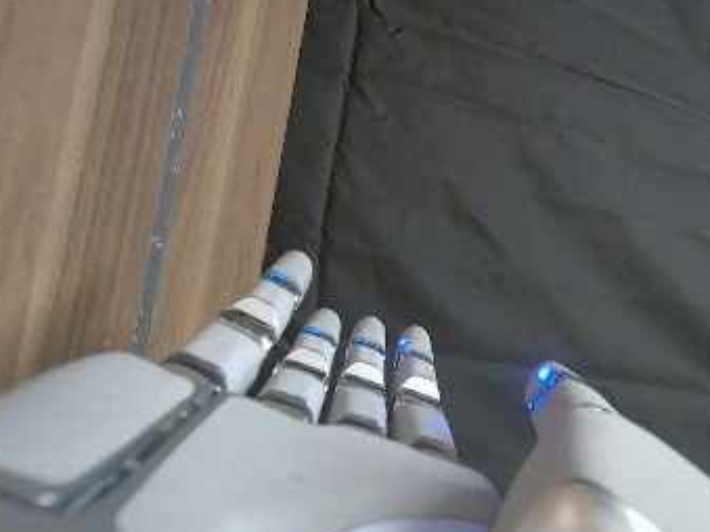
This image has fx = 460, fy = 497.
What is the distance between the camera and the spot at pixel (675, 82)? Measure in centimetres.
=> It's 60.2 cm away.
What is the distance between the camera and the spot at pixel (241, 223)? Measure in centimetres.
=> It's 42.2 cm away.
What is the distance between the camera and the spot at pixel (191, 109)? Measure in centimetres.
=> It's 28.8 cm away.
